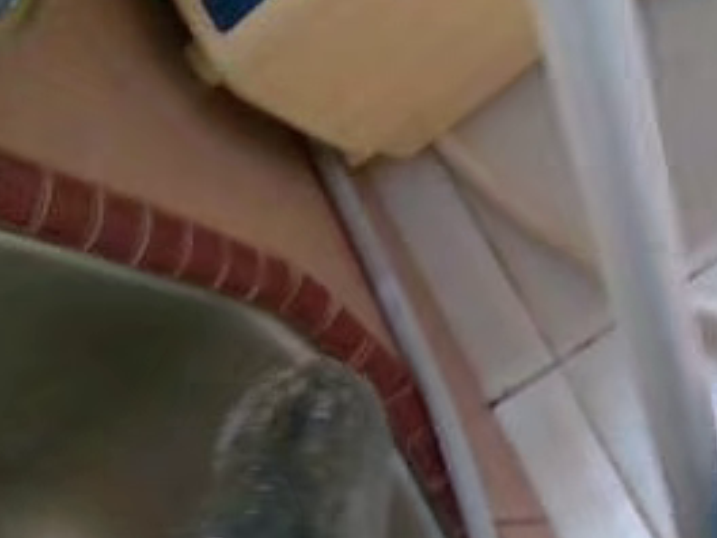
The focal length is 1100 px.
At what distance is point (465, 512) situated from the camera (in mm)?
380

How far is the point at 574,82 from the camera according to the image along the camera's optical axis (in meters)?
0.076

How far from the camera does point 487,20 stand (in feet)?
1.337

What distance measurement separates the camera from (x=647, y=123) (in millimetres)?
76

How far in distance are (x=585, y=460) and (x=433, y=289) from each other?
104 millimetres

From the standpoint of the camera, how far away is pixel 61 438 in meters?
0.370

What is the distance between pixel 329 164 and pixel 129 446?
144 mm

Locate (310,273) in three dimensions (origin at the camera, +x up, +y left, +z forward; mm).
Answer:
(-2, 17, 397)

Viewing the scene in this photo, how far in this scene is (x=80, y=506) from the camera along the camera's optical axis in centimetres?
39.5

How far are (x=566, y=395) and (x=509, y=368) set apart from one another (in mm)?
29

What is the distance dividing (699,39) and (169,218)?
0.257 m

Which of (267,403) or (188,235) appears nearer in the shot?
(267,403)

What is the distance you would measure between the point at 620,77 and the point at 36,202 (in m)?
0.229

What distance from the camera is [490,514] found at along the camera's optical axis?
383mm

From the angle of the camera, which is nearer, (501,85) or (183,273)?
(183,273)

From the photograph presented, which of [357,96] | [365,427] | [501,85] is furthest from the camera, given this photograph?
[501,85]

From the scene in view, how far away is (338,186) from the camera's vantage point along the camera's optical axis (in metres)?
0.453

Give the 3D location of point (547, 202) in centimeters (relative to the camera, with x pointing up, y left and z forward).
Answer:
(2.9, -8.2, 47.7)

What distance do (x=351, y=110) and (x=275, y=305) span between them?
0.280 feet

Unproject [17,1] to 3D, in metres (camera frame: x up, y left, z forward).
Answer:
(0.058, 0.074, 0.251)

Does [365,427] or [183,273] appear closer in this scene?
[365,427]

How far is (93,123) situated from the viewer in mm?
322

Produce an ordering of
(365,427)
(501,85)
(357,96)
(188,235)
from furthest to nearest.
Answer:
1. (501,85)
2. (357,96)
3. (188,235)
4. (365,427)
